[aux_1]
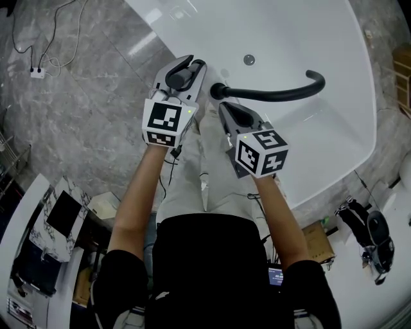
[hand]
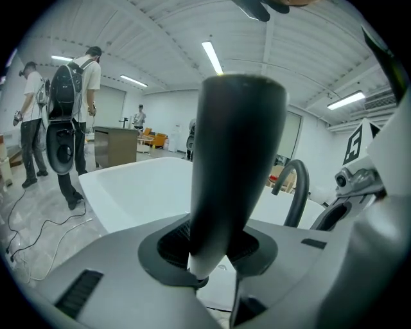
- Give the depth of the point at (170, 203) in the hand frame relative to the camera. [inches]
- about 30.6 inches
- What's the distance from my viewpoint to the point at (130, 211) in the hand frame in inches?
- about 18.3 inches
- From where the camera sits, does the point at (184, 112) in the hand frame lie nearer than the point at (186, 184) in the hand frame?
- no
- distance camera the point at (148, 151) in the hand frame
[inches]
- about 117.7 inches
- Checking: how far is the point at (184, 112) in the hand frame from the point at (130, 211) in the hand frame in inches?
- about 166.5 inches
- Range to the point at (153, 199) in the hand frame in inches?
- about 25.2 inches
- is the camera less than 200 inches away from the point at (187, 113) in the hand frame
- yes
